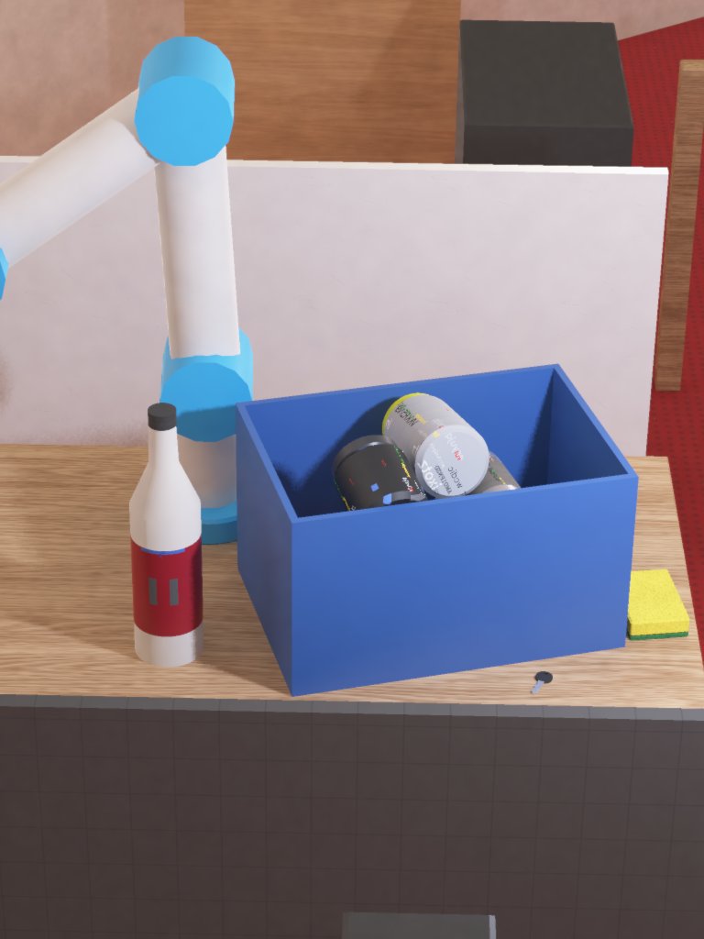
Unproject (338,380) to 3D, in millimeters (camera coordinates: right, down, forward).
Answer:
(-18, -122, 3506)

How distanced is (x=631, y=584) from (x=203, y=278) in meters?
0.59

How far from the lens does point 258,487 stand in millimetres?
2778

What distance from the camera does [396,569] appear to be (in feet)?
8.85

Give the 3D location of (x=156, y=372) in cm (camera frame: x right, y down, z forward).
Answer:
(-26.8, -13.3, 350.6)

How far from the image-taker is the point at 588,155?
4181 mm

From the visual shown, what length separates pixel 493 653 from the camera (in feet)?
9.15

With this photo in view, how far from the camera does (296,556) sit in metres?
2.65

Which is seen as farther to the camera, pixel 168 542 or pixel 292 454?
pixel 292 454

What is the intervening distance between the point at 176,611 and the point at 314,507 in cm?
25.7

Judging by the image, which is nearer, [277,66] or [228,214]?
[228,214]

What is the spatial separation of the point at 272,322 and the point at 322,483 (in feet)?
1.92

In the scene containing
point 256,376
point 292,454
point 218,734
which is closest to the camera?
point 218,734

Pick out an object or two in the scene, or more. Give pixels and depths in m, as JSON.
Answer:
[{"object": "jar", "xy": [375, 475], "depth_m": 2.681}]

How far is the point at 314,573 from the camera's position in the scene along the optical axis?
2.67 m

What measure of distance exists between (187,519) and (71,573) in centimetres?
29.3

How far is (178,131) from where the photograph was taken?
2.74 metres

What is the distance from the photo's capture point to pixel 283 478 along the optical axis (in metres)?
2.90
